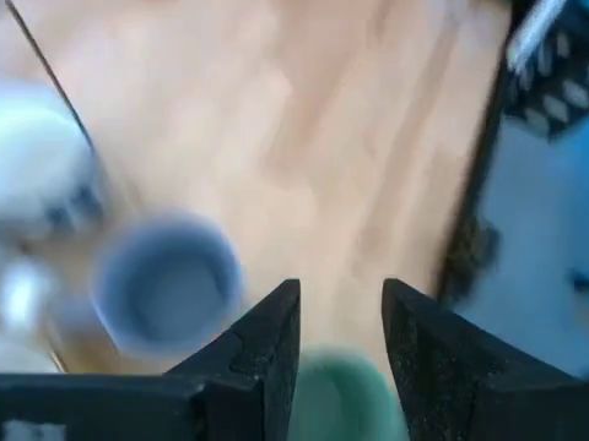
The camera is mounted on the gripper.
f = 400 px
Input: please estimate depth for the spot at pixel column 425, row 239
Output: approximately 46.3 centimetres
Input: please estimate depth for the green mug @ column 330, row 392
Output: approximately 34.9 centimetres
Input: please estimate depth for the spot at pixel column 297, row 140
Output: approximately 46.6 centimetres
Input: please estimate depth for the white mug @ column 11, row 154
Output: approximately 26.0 centimetres
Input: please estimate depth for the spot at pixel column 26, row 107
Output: approximately 26.0 centimetres
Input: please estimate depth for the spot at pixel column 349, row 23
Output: approximately 53.9 centimetres
